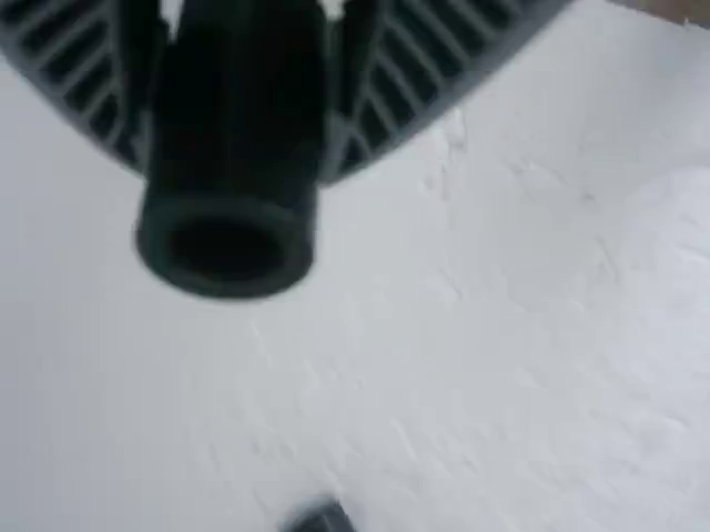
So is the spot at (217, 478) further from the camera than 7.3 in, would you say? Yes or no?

yes

